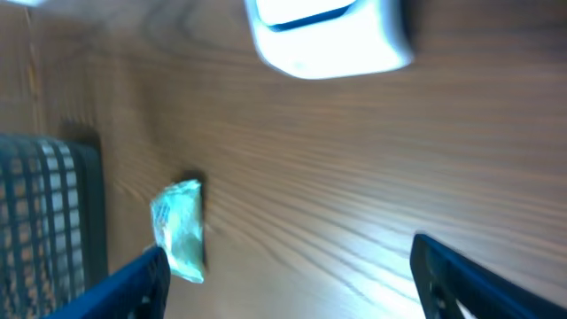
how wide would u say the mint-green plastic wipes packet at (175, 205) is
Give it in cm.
about 6 centimetres
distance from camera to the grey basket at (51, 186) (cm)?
about 46 centimetres
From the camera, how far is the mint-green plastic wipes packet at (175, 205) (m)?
about 0.34 metres
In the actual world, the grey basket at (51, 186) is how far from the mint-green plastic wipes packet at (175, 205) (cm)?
about 27 centimetres
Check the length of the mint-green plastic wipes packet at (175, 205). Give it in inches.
about 5 inches
